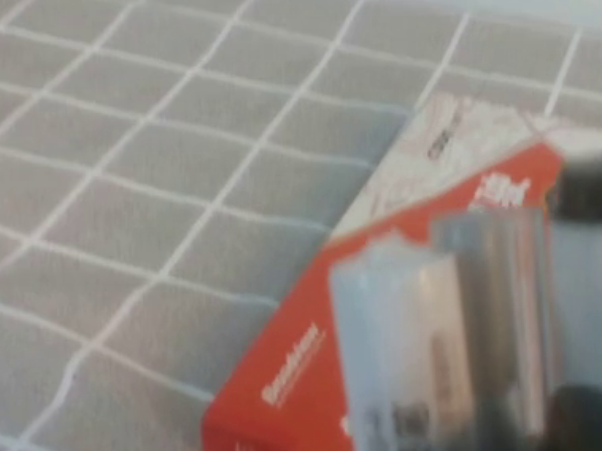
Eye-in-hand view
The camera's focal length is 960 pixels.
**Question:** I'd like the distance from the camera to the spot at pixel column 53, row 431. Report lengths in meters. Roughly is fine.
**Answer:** 0.26

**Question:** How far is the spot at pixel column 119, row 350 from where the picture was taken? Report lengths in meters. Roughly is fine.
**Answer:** 0.29

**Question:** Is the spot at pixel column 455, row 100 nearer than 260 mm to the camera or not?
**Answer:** no

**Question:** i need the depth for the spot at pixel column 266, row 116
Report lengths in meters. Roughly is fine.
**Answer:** 0.38

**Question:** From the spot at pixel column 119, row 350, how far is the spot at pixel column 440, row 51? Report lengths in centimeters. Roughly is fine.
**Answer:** 21

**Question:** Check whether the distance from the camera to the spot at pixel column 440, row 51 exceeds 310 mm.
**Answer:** yes

